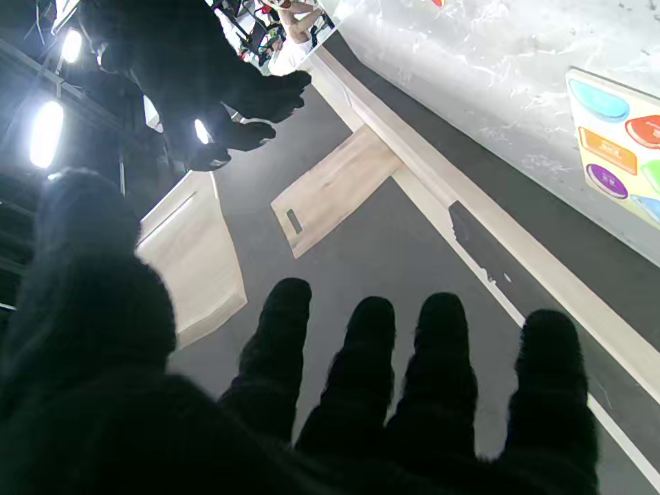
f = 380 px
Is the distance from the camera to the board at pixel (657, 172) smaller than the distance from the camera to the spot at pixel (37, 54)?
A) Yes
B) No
A) Yes
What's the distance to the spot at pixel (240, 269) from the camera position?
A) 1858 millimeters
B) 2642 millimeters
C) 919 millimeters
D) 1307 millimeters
C) 919 millimeters
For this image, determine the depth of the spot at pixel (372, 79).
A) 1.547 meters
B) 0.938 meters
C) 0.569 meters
B) 0.938 meters
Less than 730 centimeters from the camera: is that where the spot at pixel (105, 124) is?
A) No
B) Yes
B) Yes
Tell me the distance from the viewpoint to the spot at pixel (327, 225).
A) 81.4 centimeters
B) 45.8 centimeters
A) 81.4 centimeters
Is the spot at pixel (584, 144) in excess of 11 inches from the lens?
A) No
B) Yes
B) Yes
